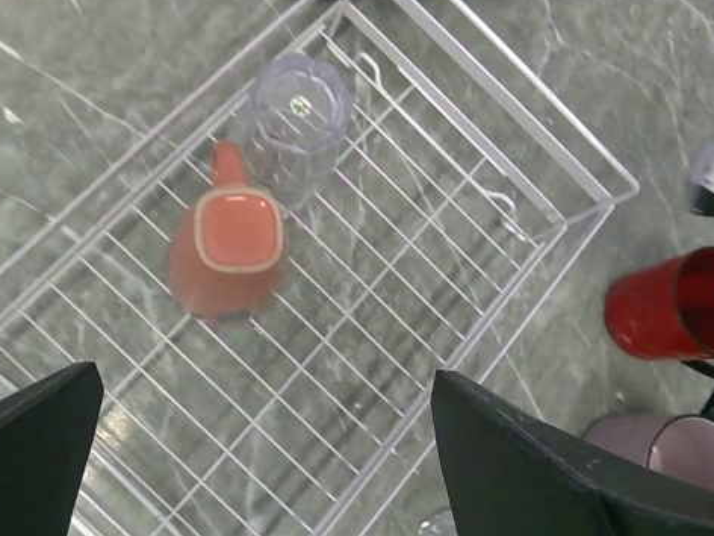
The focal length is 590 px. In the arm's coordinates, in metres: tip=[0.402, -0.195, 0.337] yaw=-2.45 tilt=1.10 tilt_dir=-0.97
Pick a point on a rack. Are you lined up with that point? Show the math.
Rack: at (245, 436)
Where the gripper would land, going straight down: (211, 418)
Error right in the picture ≈ 0.027 m
Error up in the picture ≈ -0.012 m
Picture right, in the arm's axes = (cos(yaw), sin(yaw)) = (cos(-2.45), sin(-2.45)) = (-0.770, -0.638)
Picture up, in the arm's axes = (-sin(yaw), cos(yaw)) = (0.638, -0.770)
Move = error right * picture right + error up * picture up = 0.027 * (-0.770, -0.638) + (-0.012) * (0.638, -0.770) = (-0.028, -0.008) m
Target = tip + move = (0.402, -0.195) + (-0.028, -0.008) = (0.374, -0.203) m
Distance to move = sqrt((-0.028)^2 + (-0.008)^2) = 0.029 m
Lined up (within 0.02 m)? 0.029 >= 0.02, so no
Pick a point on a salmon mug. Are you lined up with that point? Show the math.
Salmon mug: at (227, 253)
Where the gripper would land, going straight down: (211, 418)
Error right in the picture ≈ -0.001 m
Error up in the picture ≈ 0.085 m
Picture right, in the arm's axes = (cos(yaw), sin(yaw)) = (cos(-2.45), sin(-2.45)) = (-0.770, -0.638)
Picture up, in the arm's axes = (-sin(yaw), cos(yaw)) = (0.638, -0.770)
Move = error right * picture right + error up * picture up = -0.001 * (-0.770, -0.638) + 0.085 * (0.638, -0.770) = (0.055, -0.065) m
Target = tip + move = (0.402, -0.195) + (0.055, -0.065) = (0.457, -0.260) m
Distance to move = sqrt(0.055^2 + (-0.065)^2) = 0.085 m
Lined up (within 0.02 m)? 0.085 >= 0.02, so no
